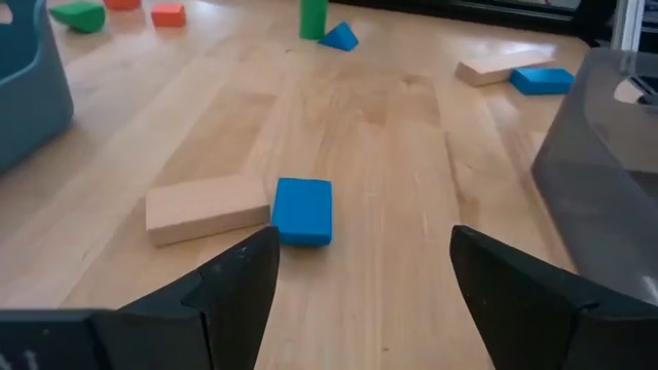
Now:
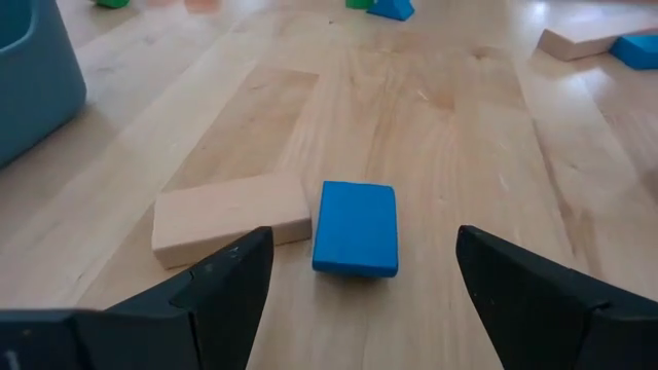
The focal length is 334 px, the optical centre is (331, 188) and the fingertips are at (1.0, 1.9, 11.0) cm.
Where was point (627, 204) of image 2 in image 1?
[506, 194]
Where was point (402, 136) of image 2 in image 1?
[342, 144]
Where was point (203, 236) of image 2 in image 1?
[187, 219]
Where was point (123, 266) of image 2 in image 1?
[121, 245]
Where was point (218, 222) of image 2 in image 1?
[198, 209]
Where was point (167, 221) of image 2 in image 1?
[157, 209]
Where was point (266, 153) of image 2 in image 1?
[233, 158]
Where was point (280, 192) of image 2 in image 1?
[245, 186]
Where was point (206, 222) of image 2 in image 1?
[189, 209]
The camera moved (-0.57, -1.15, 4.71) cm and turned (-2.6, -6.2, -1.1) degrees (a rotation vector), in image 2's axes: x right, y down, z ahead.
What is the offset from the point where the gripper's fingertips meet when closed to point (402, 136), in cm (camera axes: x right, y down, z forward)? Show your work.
In image 1: (342, 144)
Lens distortion: small
Without the rotation = (342, 144) rotated by (2.6, 6.2, 1.1) degrees = (380, 129)
Disparity in x = 380 - 402 = -22 px
Pixels from centre = 380 - 331 = 49 px
Depth = (focal length · move right - pixels from centre · move ahead) / disparity = (334 · (-0.57) - 49 · 4.71) / (-22) = (-190.38 - 230.79) / (-22) = -421.17 / (-22) = 19.1 cm
Right of the camera = (x - centre x) · depth / focal length = (402 - 331) · 19.1 / 334 = 4.1 cm
Down from the camera = (y - centre y) · depth / focal length = (136 - 188) · 19.1 / 334 = -3.0 cm
From the fingertips = (right, down, depth) - fingertips = (4.1, -3.0, 19.1) - (1.0, 1.9, 11.0) = (3.1, -4.9, 8.1) cm
If I closed now, would that point be between the fingertips? no
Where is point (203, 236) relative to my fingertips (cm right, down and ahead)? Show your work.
In image 1: (187, 219)
Lens distortion: small
Without the rotation = (187, 219) rotated by (2.6, 6.2, 1.1) degrees = (228, 201)
Disparity in y = 201 - 236 = -35 px
Pixels from centre = 201 - 188 = 13 px
Depth = (focal length · move down - pixels from centre · move ahead) / disparity = (334 · (-1.15) - 13 · 4.71) / (-35) = (-384.1 - 61.23) / (-35) = -445.33 / (-35) = 12.7 cm
Right of the camera = (x - centre x) · depth / focal length = (203 - 331) · 12.7 / 334 = -4.9 cm
Down from the camera = (y - centre y) · depth / focal length = (236 - 188) · 12.7 / 334 = 1.8 cm
From the fingertips = (right, down, depth) - fingertips = (-4.9, 1.8, 12.7) - (1.0, 1.9, 11.0) = (-5.9, -0.1, 1.7) cm
If I closed now, would that point be between the fingertips? no
